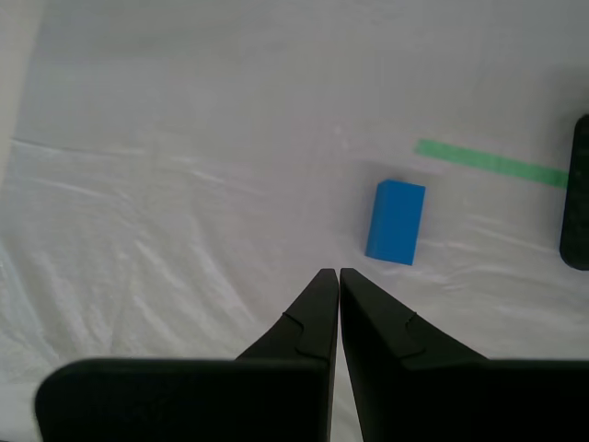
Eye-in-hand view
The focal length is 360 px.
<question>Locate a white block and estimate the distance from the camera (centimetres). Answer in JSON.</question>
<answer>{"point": null, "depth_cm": null}</answer>
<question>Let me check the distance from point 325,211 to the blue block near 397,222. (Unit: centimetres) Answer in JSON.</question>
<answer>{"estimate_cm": 7.7}</answer>
